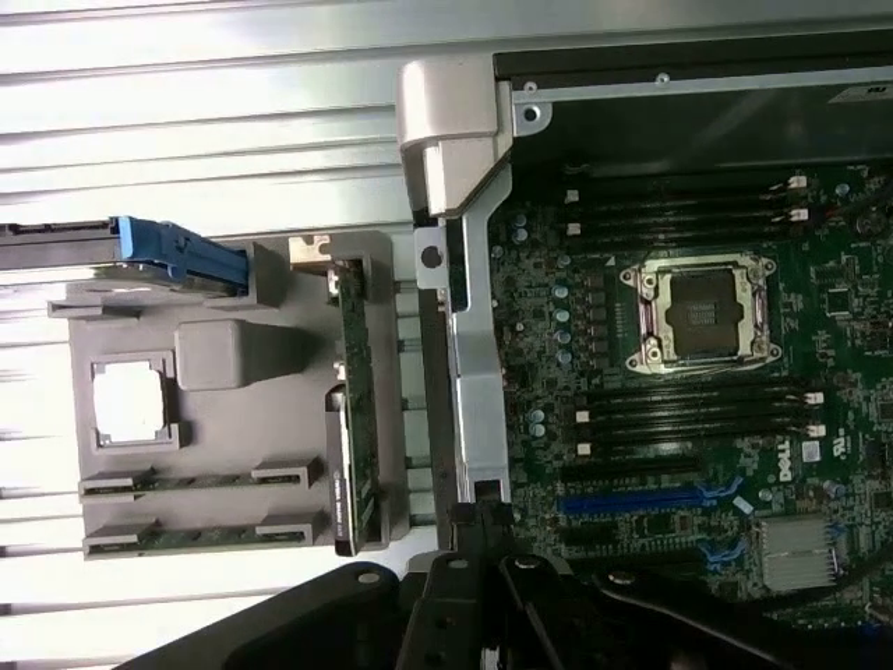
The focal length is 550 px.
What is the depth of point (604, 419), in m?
0.351
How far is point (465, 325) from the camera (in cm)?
21.8
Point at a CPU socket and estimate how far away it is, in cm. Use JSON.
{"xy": [702, 303], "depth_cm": 35.1}
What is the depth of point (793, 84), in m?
0.216
